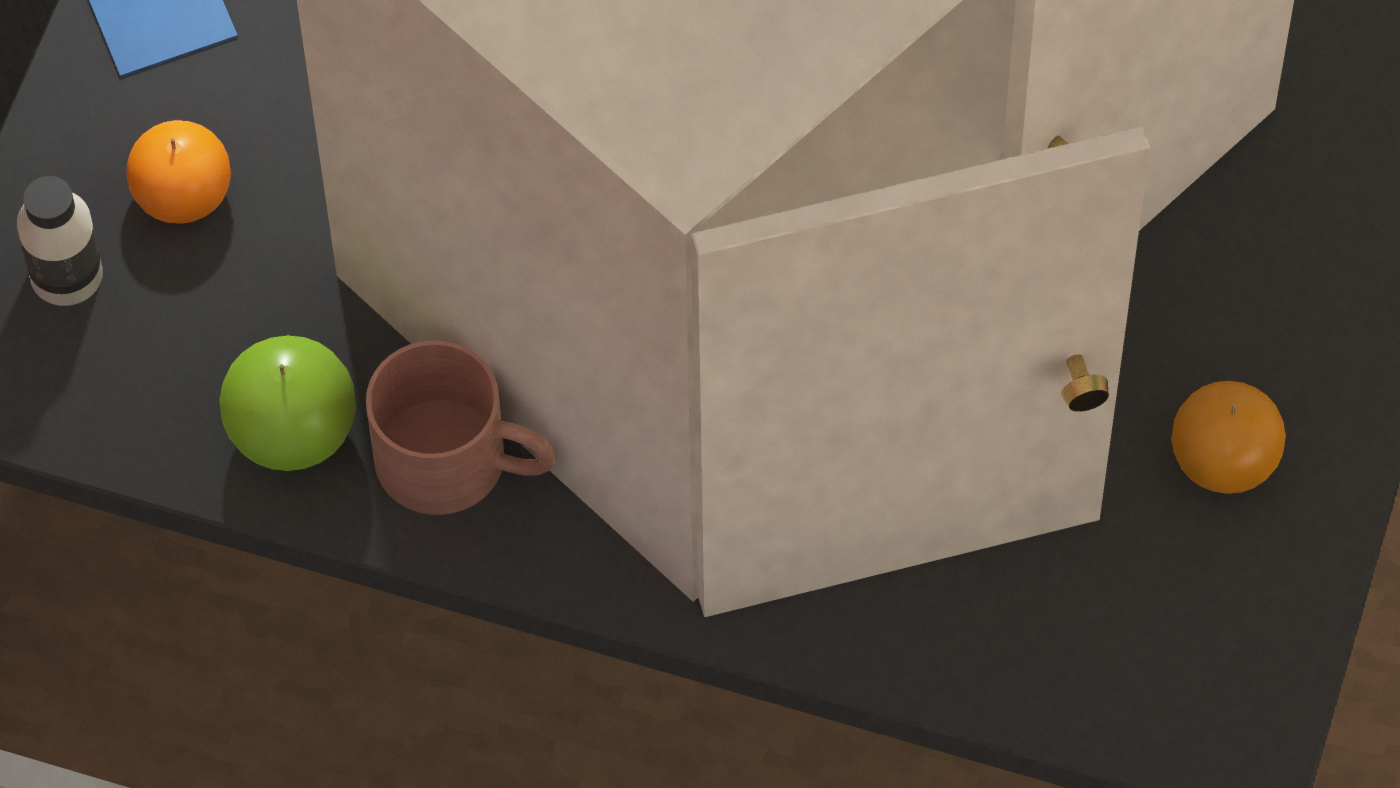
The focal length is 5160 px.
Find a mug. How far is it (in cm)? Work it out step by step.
Pixel: (443, 429)
Endpoints: (411, 344), (481, 498)
Span in the image = √((481 − 411)² + (498 − 344)²) = 169 px
Physical span ≈ 10.4 cm
Depth = focal length × physical span / span in the image = 5160 × 10.4 / 169 = 317.5 cm
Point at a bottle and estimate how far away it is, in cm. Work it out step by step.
Pixel: (58, 242)
Endpoints: (22, 249), (93, 231)
Span in the image = √((93 − 22)² + (249 − 231)²) = 73 px
Physical span ≈ 4.5 cm
Depth = focal length × physical span / span in the image = 5160 × 4.5 / 73 = 318.1 cm
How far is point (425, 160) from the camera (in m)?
2.96
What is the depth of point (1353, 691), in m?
3.77
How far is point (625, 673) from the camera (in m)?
3.78
